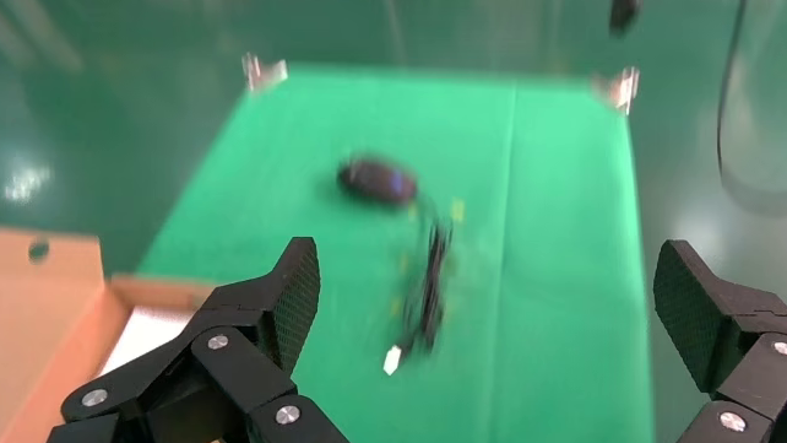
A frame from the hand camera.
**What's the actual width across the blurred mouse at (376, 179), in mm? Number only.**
52

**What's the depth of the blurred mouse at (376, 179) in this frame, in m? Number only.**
0.622

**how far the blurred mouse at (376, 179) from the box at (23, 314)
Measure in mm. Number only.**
366

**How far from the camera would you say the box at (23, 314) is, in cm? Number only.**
50.1

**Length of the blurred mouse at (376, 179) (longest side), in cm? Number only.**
9.7

